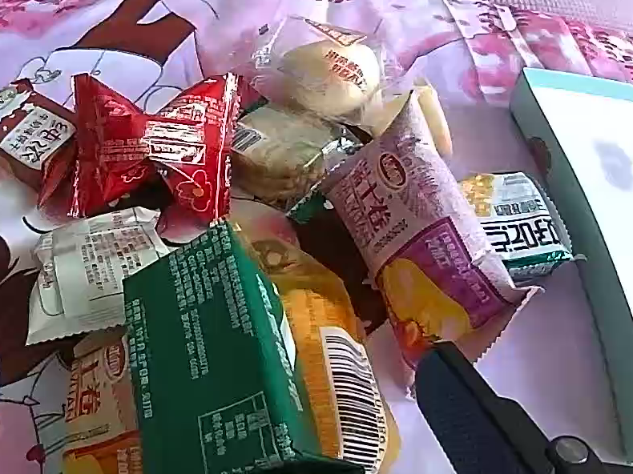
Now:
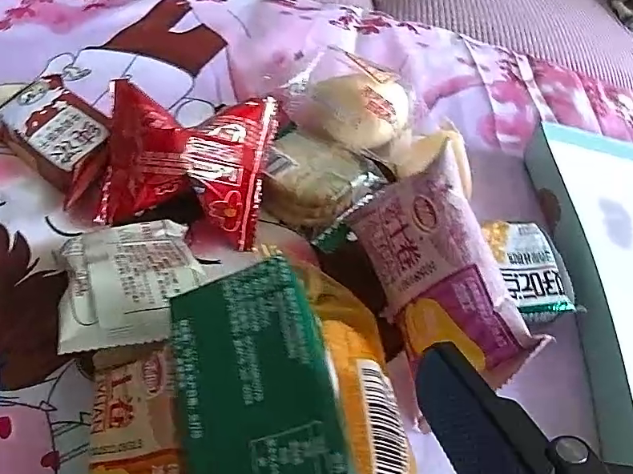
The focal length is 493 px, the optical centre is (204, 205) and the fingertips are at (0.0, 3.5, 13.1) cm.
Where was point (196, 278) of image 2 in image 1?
[160, 259]
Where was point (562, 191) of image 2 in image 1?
[550, 138]
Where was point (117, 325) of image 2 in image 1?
[82, 312]
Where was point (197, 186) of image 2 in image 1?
[161, 170]
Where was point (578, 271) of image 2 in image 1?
[576, 220]
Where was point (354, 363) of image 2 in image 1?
[317, 331]
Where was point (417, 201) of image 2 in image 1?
[384, 158]
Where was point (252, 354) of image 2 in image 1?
[198, 328]
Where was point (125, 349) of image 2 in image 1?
[92, 336]
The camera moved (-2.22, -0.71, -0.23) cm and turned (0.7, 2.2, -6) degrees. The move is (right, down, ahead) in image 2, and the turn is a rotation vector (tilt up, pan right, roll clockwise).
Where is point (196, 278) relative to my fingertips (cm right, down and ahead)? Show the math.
In image 1: (160, 259)
Lens distortion: small
Corrected for the turn = (160, 259) rotated by (-0.7, -2.2, 6) degrees = (135, 259)
Parallax in x = 135 − 196 = -61 px
Pixels from centre = 135 − 204 = -69 px
Depth = (focal length × move right − pixels from centre × move ahead) ÷ parallax = (493 × (-2.22) − (-69) × (-0.23)) ÷ (-61) = (-1094.46 − 15.87) ÷ (-61) = -1110.33 ÷ (-61) = 18.2 cm
Right of the camera = (x − centre x) × depth ÷ focal length = (196 − 204) × 18.2 ÷ 493 = -0.3 cm
Down from the camera = (y − centre y) × depth ÷ focal length = (278 − 205) × 18.2 ÷ 493 = 2.7 cm
Offset = (right, down, depth) − fingertips = (-0.3, 2.7, 18.2) − (0.0, 3.5, 13.1) = (-0.3, -0.8, 5.1) cm
Would closing now pinch that exact spot? no
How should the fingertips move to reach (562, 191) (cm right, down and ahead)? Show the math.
In image 1: (550, 138)
Lens distortion: too large to triangulate
Depth by eye ≈ 22.5 cm
Right of the camera ≈ 20.2 cm
Down from the camera ≈ -0.8 cm
Offset = (right, down, depth) − fingertips = (20.2, -0.8, 22.5) − (0.0, 3.5, 13.1) = (20.2, -4.3, 9.4) cm
Would closing now pinch that exact spot? no
